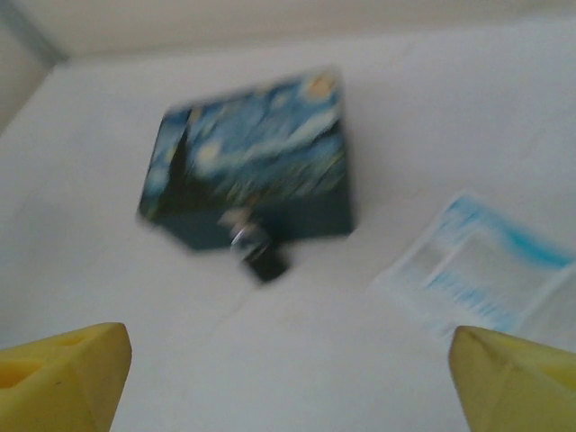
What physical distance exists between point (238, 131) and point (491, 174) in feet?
0.701

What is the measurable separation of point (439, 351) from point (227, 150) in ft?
0.714

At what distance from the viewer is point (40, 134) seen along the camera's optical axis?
0.552 metres

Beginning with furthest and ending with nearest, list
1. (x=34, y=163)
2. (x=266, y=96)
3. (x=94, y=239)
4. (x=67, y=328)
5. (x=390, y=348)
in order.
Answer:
(x=34, y=163), (x=94, y=239), (x=67, y=328), (x=266, y=96), (x=390, y=348)

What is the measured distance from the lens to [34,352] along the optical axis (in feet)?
0.243

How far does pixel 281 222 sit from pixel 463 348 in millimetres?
200

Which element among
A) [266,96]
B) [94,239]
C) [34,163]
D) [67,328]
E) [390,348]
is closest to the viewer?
[390,348]

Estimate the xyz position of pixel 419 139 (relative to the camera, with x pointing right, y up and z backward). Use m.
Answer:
(0.124, 0.071, -0.328)

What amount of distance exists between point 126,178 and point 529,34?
0.466 m

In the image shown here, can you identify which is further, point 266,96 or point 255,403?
point 266,96

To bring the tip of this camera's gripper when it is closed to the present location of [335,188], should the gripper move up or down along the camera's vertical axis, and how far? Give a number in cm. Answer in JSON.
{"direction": "up", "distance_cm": 5.2}

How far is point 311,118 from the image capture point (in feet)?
0.916

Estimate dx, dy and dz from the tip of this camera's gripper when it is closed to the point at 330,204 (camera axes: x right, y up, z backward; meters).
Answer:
(0.031, 0.042, -0.164)

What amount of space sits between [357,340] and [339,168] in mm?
126

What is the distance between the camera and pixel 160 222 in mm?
285

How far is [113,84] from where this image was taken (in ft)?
1.830

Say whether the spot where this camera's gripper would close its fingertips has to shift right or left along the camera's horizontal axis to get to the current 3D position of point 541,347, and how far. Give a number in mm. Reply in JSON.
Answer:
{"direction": "right", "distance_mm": 55}

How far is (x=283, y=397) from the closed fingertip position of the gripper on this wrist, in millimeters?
189

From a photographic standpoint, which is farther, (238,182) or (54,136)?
(54,136)

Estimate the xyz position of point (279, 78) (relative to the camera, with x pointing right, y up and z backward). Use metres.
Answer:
(-0.008, 0.169, -0.435)

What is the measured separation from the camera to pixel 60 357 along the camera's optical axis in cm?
7.1

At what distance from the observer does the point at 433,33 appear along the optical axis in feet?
1.283

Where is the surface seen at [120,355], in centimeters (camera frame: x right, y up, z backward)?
(-4.2, -3.6, -9.0)

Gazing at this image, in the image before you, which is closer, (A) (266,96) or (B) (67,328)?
(A) (266,96)

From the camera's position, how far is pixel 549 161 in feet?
0.918

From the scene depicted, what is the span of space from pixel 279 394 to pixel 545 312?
18.9 centimetres

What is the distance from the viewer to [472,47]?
363mm
